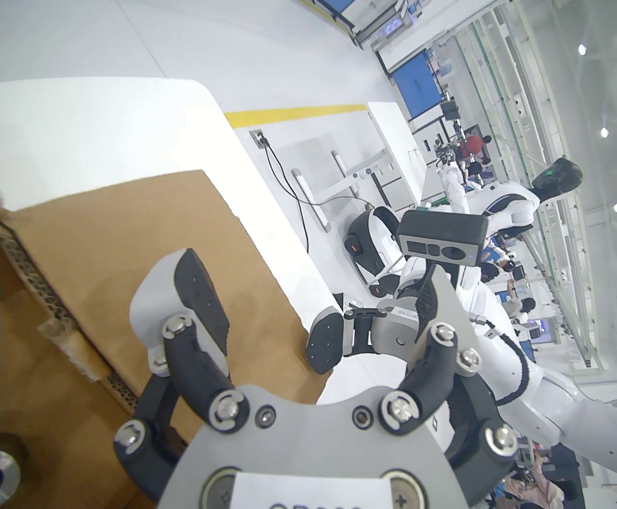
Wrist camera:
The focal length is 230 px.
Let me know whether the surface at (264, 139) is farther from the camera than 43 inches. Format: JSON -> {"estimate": true}
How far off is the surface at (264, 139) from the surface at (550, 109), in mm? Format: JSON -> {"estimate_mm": 5714}
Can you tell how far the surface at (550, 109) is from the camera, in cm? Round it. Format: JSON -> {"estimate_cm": 388}
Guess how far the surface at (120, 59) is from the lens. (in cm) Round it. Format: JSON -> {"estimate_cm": 91}
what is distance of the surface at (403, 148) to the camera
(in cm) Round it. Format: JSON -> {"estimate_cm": 136}
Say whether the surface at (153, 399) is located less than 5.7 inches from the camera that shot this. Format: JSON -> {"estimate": true}
